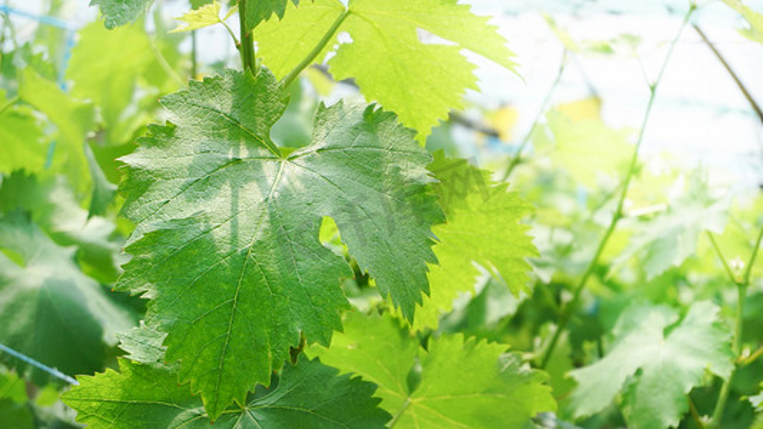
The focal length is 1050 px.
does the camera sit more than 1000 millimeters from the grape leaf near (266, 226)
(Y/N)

N

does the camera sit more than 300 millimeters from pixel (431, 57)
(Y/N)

Y

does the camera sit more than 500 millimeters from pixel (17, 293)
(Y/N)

Y

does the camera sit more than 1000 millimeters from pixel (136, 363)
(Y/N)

N

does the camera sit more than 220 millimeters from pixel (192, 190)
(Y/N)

Y

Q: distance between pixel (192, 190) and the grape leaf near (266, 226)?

4.2 centimeters

